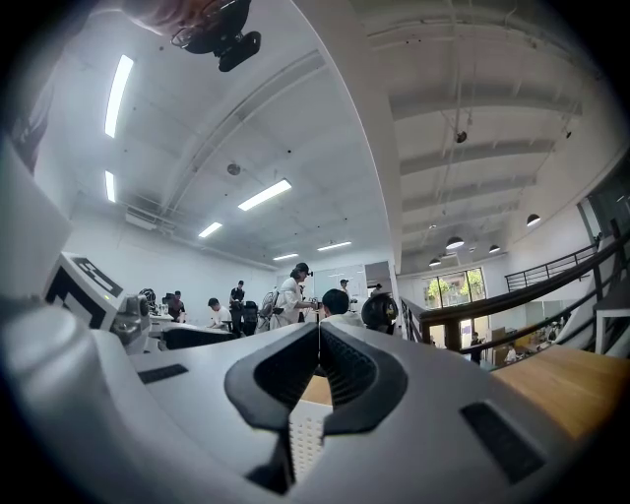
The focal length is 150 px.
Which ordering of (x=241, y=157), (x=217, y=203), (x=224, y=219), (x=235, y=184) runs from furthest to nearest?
(x=224, y=219)
(x=217, y=203)
(x=235, y=184)
(x=241, y=157)

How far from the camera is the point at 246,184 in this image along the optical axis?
122.63 inches

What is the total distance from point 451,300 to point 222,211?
9000 mm

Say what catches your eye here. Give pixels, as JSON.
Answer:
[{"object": "basket", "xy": [304, 433]}]

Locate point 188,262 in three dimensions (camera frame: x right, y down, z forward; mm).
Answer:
(-4837, 472, 4425)

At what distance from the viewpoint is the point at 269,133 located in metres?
2.045

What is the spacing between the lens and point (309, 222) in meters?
4.949

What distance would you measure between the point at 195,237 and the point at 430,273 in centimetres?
946.5

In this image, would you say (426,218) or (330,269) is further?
(330,269)

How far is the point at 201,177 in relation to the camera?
266.6 centimetres

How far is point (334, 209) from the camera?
425.3cm

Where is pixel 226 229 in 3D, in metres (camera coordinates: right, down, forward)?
(-3.474, -0.733, 5.005)

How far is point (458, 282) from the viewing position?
190.73 inches

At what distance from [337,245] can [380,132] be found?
4250 millimetres

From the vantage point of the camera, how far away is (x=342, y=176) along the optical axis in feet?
10.182

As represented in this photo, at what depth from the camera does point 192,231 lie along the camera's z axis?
4.613 meters

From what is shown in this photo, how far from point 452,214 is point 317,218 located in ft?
15.345

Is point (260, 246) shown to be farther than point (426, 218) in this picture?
Yes
